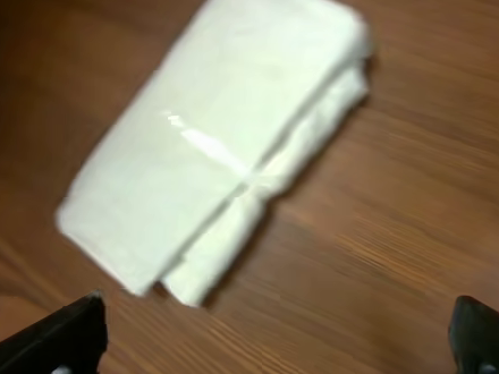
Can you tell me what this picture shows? A folded white cloth with a shiny clear band around it lies on a brown wood-grain surface, with dark gripper tips at the lower corners.
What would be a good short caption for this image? Folded white cloth on a wooden surface
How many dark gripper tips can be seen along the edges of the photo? Two
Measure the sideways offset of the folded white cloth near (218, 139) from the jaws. 0.059 m left
